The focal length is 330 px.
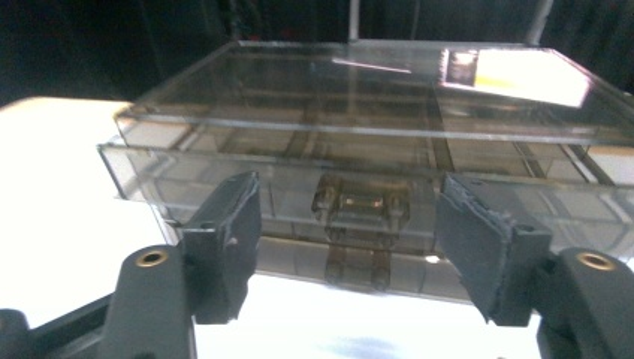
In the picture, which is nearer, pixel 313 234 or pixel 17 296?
pixel 313 234

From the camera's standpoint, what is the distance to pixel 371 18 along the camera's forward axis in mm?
1640

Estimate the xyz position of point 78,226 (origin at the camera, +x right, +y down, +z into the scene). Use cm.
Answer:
(-17.5, 3.5, 23.6)

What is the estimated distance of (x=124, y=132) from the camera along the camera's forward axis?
0.149m

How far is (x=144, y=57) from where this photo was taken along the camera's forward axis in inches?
49.26

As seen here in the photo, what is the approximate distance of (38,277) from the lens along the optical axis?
20.1 cm

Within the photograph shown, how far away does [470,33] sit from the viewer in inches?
61.87

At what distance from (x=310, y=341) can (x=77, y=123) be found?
0.377 m

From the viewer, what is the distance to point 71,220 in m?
0.243

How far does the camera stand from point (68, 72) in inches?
46.40

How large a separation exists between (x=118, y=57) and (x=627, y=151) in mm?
1536

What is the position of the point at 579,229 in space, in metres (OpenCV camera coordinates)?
(0.079, 0.015, 0.097)

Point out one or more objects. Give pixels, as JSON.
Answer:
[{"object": "clear smoky plastic box", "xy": [359, 150]}]

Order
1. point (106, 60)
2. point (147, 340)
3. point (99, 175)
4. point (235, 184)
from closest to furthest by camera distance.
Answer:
point (147, 340) → point (235, 184) → point (99, 175) → point (106, 60)

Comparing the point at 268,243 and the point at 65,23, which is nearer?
the point at 268,243

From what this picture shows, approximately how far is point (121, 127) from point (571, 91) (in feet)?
0.744

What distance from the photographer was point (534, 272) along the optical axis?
6.6 cm

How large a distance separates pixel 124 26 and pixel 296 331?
1.404m
